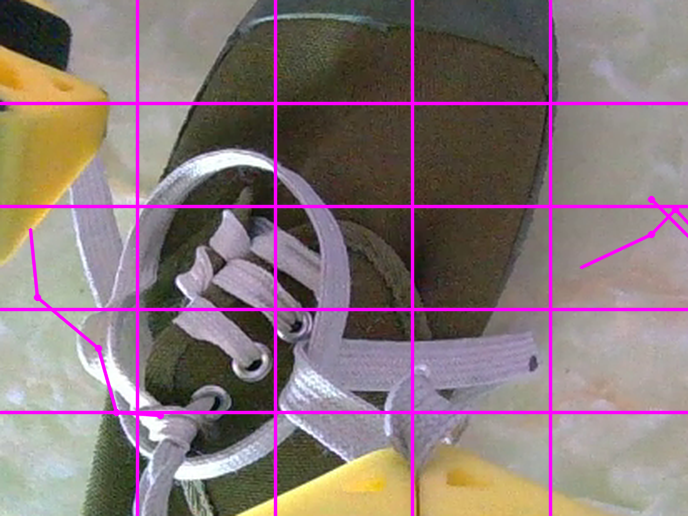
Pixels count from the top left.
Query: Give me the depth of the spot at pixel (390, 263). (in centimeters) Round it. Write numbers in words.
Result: Fifteen centimetres.
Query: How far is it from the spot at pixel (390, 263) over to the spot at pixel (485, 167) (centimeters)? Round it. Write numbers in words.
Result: Three centimetres.
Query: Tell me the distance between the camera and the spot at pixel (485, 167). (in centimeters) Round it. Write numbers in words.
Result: Fifteen centimetres.
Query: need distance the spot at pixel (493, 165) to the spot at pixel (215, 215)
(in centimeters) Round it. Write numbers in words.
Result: Seven centimetres.
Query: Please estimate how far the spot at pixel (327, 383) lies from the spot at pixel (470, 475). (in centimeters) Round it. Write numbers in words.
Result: Four centimetres.
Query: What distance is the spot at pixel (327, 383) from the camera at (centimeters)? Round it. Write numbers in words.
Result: Twelve centimetres.
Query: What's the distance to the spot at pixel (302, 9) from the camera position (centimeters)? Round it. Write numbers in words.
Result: Seventeen centimetres.
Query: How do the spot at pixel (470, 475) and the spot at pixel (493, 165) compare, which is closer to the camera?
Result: The spot at pixel (470, 475).
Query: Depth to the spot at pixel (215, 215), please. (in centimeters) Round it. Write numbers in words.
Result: Seventeen centimetres.
